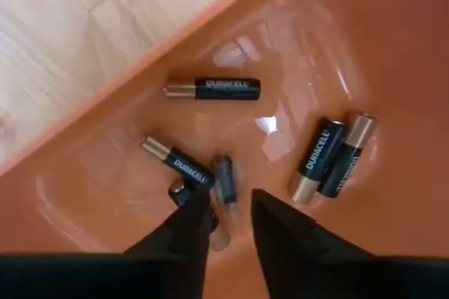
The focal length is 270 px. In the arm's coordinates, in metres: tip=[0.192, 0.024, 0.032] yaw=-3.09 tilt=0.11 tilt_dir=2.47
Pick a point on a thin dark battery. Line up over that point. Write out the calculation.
Thin dark battery: at (224, 180)
Going straight down, the gripper lands at: (222, 158)
Error right in the image ≈ 0.001 m
Error up in the image ≈ -0.011 m
Image right, in the arm's axes = (cos(yaw), sin(yaw)) = (cos(-3.09), sin(-3.09)) = (-0.999, -0.052)
Image up, in the arm's axes = (-sin(yaw), cos(yaw)) = (0.052, -0.999)
Move = error right * image right + error up * image up = 0.001 * (-0.999, -0.052) + (-0.011) * (0.052, -0.999) = (-0.002, 0.011) m
New position = tip + move = (0.192, 0.024) + (-0.002, 0.011) = (0.190, 0.035) m
Length of the move = sqrt((-0.002)^2 + 0.011^2) = 0.011 m
Lined up before the move (within 0.02 m)? 0.011 < 0.02, so yes
